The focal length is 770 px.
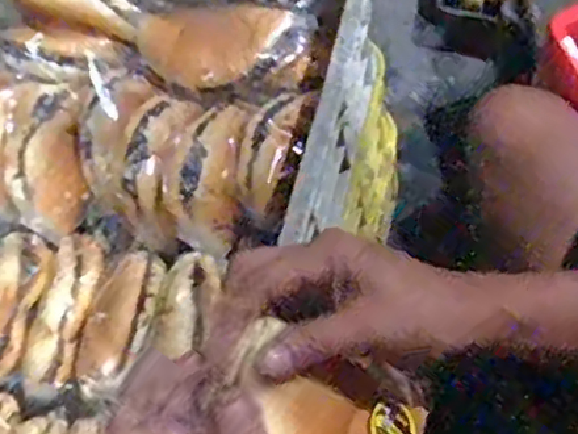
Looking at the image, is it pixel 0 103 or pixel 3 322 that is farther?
pixel 0 103

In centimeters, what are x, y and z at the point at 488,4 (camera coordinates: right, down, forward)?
(27.1, -28.8, 103.4)

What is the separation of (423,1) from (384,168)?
1.146 feet

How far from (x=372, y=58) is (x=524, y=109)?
16.2 cm

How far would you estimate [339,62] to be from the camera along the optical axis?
2.181 feet

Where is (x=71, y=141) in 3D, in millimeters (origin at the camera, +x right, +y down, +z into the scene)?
(-194, -68, 755)

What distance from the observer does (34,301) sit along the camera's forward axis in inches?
27.77

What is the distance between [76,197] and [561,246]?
487 mm

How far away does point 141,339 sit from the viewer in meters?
0.67

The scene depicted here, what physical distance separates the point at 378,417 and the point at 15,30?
24.59 inches

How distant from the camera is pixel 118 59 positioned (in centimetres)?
80.4

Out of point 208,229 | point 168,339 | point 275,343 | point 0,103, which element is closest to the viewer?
point 275,343

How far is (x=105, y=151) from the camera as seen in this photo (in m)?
0.74

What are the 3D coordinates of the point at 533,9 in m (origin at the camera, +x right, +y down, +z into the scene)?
(0.316, -0.267, 0.973)

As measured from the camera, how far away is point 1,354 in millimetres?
673

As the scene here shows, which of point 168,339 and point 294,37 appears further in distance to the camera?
point 294,37

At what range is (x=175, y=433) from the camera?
37.2cm

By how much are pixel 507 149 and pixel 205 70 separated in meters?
0.32

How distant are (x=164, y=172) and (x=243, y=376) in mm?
370

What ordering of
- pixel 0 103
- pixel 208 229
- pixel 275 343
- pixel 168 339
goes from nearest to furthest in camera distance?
1. pixel 275 343
2. pixel 168 339
3. pixel 208 229
4. pixel 0 103

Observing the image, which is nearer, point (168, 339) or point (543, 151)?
point (168, 339)

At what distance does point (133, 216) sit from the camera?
0.72 meters

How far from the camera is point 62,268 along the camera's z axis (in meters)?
0.70
